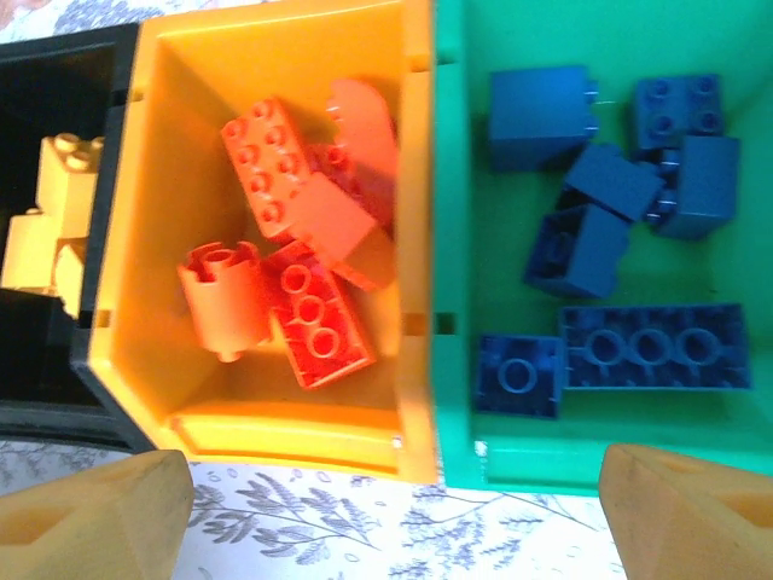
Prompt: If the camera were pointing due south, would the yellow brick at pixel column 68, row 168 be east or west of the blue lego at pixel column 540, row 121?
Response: east

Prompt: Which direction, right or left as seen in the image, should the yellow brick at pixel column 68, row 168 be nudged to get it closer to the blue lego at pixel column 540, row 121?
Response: right

